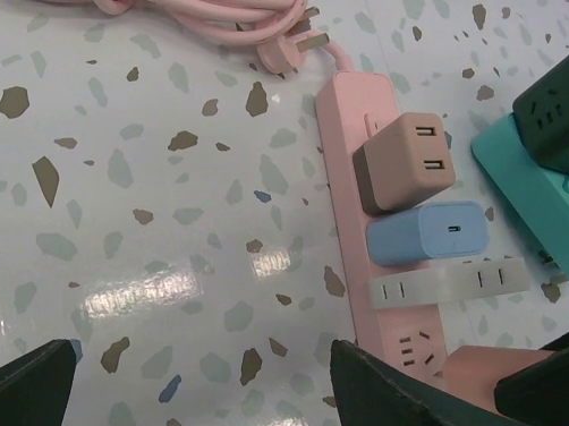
The off-white plug near [439, 283] and the pink power strip near [348, 170] differ in depth, and the closer of them is the off-white plug.
Checking the teal strip near [524, 193] against the tan block near [406, 159], the one with less depth is the tan block.
From the camera's viewpoint, the closer of the free socket near [410, 346] and the blue charger near [427, 232] is the blue charger.
